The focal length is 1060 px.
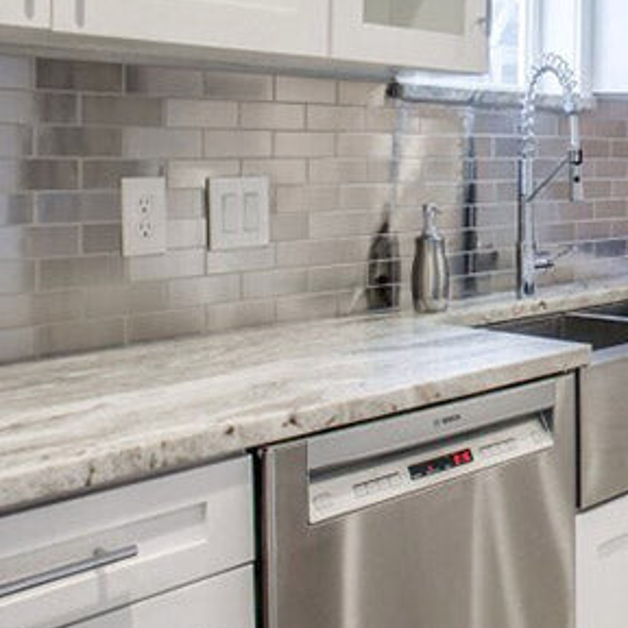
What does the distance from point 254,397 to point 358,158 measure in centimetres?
89

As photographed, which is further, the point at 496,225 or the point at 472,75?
the point at 496,225

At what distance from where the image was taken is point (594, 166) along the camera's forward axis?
2.79 meters

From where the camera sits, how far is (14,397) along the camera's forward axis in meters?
1.48

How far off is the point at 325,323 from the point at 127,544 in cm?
90

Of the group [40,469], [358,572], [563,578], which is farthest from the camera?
[563,578]

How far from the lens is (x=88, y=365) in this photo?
1.70 metres

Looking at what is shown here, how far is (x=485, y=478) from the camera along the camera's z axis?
5.40 ft

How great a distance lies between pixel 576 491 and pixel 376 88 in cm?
93

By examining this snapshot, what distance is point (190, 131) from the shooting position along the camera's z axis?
6.29 ft

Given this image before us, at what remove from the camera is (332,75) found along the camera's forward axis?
2.09 metres

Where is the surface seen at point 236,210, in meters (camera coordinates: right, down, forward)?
(-0.14, -0.20, 2.00)

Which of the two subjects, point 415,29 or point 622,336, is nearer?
point 415,29

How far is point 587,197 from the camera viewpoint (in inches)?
109

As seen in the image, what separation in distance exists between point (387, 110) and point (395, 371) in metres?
0.83

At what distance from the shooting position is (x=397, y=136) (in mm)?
2294

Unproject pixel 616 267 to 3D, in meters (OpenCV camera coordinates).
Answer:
(0.83, -0.13, 2.88)

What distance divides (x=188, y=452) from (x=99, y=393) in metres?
0.27

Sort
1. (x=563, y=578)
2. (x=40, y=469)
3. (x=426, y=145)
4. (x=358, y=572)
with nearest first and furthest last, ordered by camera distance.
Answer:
(x=40, y=469) → (x=358, y=572) → (x=563, y=578) → (x=426, y=145)

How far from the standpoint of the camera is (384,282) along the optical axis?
7.54ft

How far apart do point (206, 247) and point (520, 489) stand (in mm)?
707

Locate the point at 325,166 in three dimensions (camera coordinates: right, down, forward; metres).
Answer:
(0.03, -0.30, 2.16)
